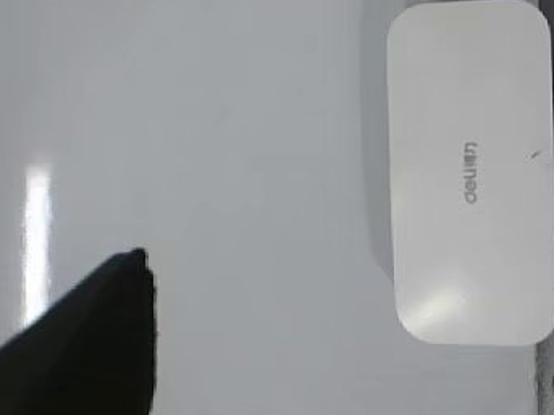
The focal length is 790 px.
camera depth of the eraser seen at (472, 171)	31 centimetres
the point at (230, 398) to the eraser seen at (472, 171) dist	15 centimetres
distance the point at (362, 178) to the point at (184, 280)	9 centimetres
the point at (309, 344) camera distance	35 centimetres
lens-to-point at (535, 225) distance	31 centimetres
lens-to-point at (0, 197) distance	39 centimetres
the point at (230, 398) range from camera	36 centimetres
